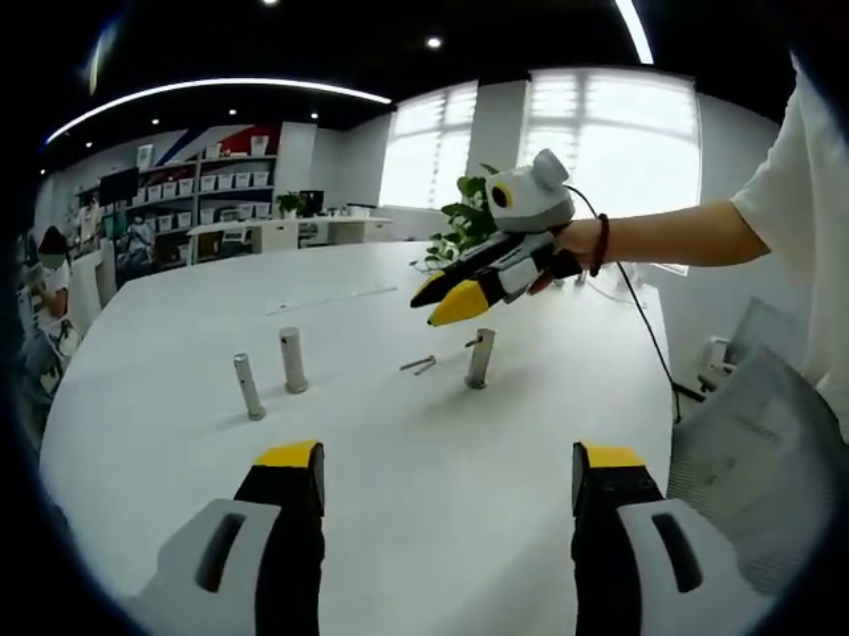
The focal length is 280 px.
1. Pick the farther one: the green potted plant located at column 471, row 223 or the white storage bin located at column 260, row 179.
the white storage bin
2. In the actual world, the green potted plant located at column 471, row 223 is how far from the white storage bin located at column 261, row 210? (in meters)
about 4.848 m
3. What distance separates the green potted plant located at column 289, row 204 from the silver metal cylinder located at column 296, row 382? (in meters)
about 3.352 m
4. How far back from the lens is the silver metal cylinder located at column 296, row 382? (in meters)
about 0.249 m
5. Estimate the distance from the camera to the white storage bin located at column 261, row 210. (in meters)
about 3.910 m
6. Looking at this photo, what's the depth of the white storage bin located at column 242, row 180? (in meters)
about 3.441 m
